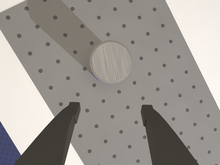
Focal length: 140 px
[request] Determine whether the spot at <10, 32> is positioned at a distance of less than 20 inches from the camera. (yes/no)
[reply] Yes.
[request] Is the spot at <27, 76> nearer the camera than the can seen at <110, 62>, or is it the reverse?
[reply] The can seen at <110, 62>.
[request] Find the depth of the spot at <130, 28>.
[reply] Approx. 13.7 inches.
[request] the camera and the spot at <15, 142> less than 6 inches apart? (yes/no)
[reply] No.
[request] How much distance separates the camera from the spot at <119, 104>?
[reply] Approx. 13.8 inches.
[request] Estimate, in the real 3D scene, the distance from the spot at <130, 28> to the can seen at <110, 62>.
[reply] Approx. 6.3 inches.
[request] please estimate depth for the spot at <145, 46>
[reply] Approx. 13.9 inches.
